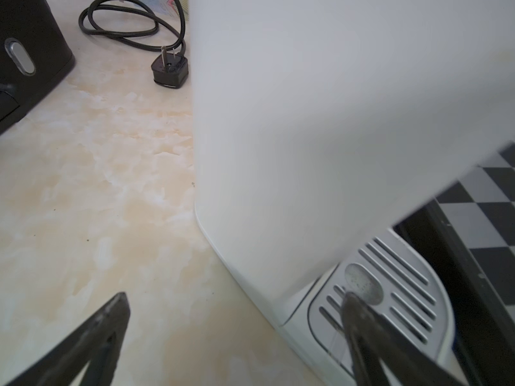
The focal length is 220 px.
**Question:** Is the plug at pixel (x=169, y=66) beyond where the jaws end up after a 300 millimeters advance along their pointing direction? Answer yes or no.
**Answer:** No

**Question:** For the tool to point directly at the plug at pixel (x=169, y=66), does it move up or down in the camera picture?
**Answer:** up

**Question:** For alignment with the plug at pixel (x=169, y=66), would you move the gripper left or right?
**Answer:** left

